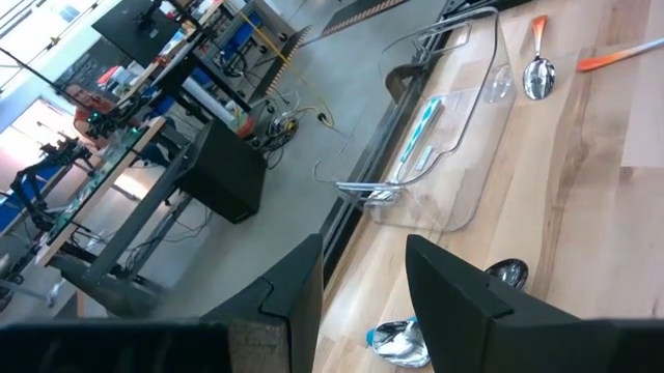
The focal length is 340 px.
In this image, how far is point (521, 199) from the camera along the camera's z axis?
336 mm

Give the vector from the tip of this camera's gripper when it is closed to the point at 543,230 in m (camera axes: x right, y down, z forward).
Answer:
(0.180, 0.019, 0.196)

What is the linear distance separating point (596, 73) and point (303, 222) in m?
1.81

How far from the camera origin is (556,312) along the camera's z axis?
0.06m

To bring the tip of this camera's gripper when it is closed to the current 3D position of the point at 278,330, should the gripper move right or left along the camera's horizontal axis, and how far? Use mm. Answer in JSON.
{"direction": "left", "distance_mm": 19}

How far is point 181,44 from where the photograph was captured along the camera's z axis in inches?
127.14

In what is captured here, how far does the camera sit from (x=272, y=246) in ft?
7.01

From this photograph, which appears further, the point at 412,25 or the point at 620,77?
the point at 412,25

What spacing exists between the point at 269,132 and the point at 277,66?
1.52 m

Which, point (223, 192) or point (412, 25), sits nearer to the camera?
point (223, 192)

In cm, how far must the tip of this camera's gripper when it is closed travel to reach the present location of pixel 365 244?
32.9

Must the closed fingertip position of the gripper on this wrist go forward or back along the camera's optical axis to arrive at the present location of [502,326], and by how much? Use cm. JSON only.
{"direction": "back", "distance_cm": 5.4}

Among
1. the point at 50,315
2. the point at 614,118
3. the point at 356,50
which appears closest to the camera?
the point at 614,118

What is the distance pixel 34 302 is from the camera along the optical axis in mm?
4217

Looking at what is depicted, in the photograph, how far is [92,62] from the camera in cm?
362.6

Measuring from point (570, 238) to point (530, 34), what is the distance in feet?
1.07

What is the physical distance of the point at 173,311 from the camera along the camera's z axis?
2420 millimetres

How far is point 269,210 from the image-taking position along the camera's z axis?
7.951 feet

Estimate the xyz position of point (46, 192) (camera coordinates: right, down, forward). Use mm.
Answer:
(-2456, 23, 2827)

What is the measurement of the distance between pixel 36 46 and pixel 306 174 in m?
3.47

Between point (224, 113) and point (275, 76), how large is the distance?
926mm

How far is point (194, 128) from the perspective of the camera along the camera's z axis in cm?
321.8

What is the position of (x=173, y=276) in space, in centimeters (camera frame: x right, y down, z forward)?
(-132.7, 71.3, 275.1)

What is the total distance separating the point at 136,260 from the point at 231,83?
203.3 cm

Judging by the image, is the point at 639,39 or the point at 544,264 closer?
the point at 544,264

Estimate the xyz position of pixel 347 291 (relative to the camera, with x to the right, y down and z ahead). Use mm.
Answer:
(15, 124, 408)

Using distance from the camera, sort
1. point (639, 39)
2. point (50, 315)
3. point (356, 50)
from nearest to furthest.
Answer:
point (639, 39)
point (356, 50)
point (50, 315)
